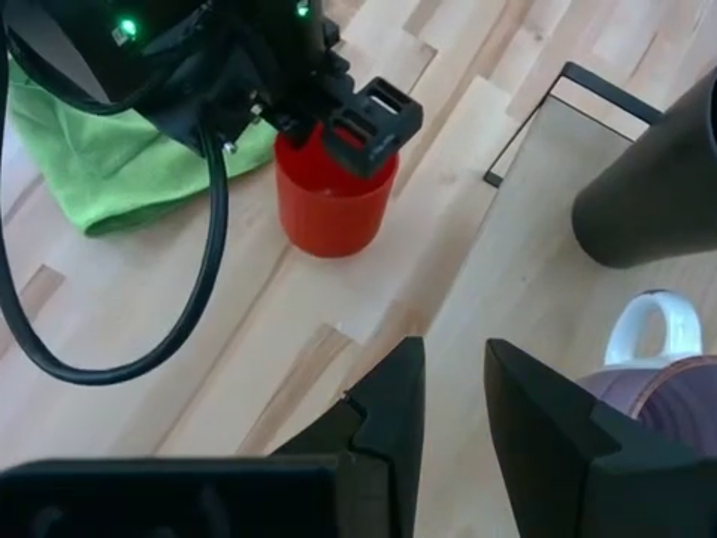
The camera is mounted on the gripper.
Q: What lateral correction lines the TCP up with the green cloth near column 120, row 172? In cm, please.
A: About 26.1 cm left.
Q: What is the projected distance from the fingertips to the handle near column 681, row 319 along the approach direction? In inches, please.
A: The handle near column 681, row 319 is 3.8 in ahead.
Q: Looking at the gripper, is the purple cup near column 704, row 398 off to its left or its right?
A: Pretty sure it's right.
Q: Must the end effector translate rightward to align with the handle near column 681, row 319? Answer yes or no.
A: Yes.
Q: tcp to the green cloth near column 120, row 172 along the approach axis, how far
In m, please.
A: 0.318 m ahead.
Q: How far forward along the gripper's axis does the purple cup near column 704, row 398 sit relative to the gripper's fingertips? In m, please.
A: It's 0.104 m.
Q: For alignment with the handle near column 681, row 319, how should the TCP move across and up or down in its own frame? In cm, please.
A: Go 10.8 cm right and 3.6 cm down.
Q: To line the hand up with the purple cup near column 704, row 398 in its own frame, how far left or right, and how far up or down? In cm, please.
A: Go 13.3 cm right and 8.2 cm down.
